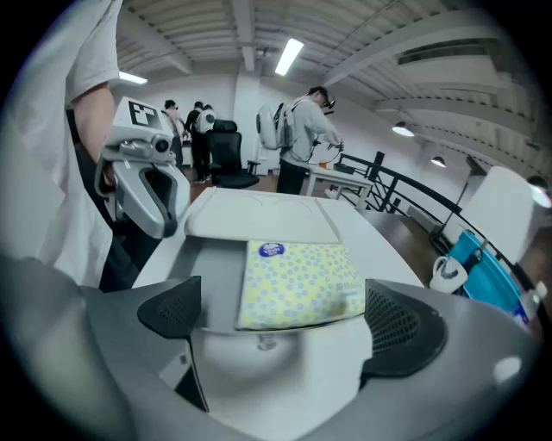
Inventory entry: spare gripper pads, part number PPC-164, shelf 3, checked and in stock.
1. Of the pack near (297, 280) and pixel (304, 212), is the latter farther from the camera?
yes
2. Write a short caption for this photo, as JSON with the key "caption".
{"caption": "A wide-angle gripper view of a patterned packet on a white table, with people working in the room behind"}
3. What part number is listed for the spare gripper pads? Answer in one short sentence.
The part number listed is PPC-164.
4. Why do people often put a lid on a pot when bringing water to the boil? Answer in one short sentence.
A lid keeps the heat in, so the water boils faster.
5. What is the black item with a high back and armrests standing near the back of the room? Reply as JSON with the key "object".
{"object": "office chair"}
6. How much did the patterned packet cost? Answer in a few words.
Can't tell from the photo.
